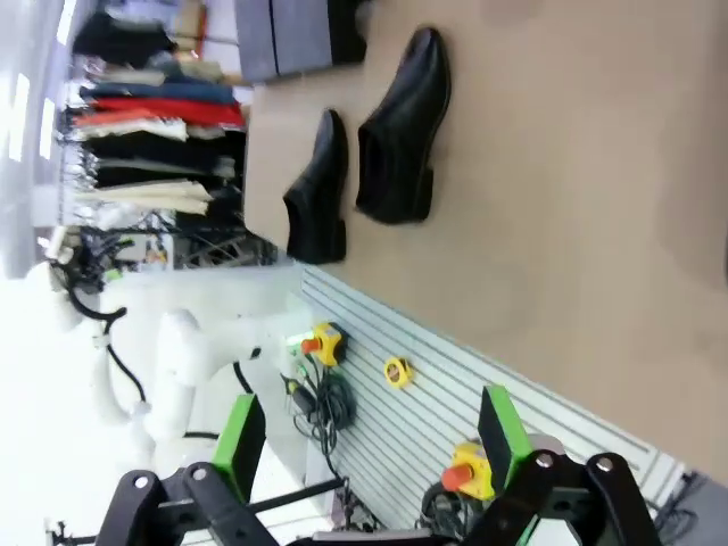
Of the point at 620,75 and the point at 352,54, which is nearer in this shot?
the point at 620,75

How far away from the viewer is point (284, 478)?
1124 millimetres

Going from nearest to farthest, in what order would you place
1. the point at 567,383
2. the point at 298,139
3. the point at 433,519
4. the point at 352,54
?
the point at 567,383 < the point at 352,54 < the point at 433,519 < the point at 298,139

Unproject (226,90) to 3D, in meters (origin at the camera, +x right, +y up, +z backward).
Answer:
(-0.658, 0.910, -1.765)

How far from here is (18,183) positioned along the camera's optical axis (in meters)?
2.92

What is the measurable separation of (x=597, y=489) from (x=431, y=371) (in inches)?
27.32

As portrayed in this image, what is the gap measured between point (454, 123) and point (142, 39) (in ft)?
5.93

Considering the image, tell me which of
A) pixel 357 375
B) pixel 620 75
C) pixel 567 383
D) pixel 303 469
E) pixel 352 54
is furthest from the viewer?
pixel 303 469

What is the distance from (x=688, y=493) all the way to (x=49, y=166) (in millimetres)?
5058

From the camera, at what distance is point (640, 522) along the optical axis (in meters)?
0.07

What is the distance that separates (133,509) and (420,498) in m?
0.85

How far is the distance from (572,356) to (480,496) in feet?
1.11

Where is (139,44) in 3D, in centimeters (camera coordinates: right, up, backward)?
(-105.9, 110.9, -151.8)

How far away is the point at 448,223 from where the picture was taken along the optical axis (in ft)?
1.70

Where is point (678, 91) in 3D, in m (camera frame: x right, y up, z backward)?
(0.283, 0.170, -0.265)

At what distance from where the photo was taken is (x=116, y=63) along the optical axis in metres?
1.51

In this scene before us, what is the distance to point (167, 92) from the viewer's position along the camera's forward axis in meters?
1.60

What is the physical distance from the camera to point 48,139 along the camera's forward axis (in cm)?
307.1

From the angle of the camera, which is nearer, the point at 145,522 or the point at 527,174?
the point at 145,522

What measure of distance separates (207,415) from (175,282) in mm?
749

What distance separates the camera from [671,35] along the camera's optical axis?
25.5 centimetres

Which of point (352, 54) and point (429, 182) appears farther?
point (352, 54)

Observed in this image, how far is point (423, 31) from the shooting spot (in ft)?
1.55
